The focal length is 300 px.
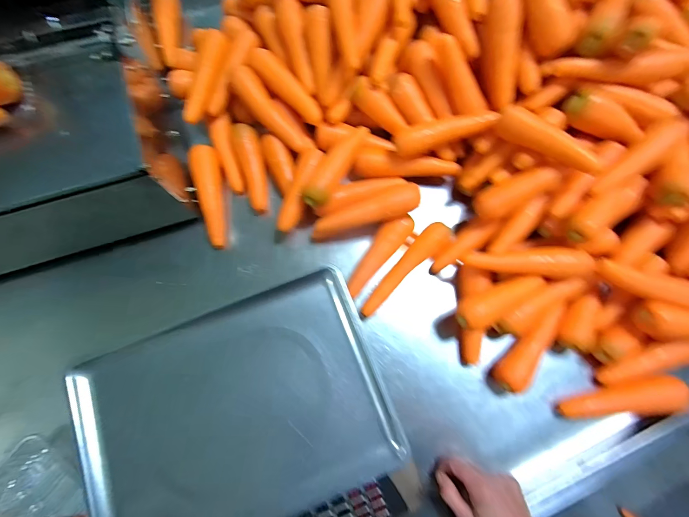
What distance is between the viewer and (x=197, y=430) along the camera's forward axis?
1.171 feet

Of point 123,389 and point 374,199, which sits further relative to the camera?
point 374,199

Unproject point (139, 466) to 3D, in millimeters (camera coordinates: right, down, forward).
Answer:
(-227, 230, 333)

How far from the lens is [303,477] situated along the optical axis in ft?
1.175

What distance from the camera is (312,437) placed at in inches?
14.07

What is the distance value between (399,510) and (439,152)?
0.534m

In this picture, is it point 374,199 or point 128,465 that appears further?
point 374,199

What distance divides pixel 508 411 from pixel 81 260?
2.386 ft

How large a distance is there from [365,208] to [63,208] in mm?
647

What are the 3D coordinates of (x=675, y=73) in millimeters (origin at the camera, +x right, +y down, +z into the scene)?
(535, -298, 487)

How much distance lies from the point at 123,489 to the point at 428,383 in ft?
1.313

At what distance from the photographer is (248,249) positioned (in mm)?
520

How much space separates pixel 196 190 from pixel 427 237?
0.392m

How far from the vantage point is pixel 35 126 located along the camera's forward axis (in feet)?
1.265

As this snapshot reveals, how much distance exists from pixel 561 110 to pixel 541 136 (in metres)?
0.118

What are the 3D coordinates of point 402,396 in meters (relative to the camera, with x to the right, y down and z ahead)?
(0.089, 0.212, 0.464)

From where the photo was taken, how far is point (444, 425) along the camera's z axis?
0.457 meters

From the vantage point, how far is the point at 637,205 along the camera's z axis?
477mm

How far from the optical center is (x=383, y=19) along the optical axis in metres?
0.487

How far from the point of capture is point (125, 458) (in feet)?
1.091

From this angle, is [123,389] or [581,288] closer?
[123,389]
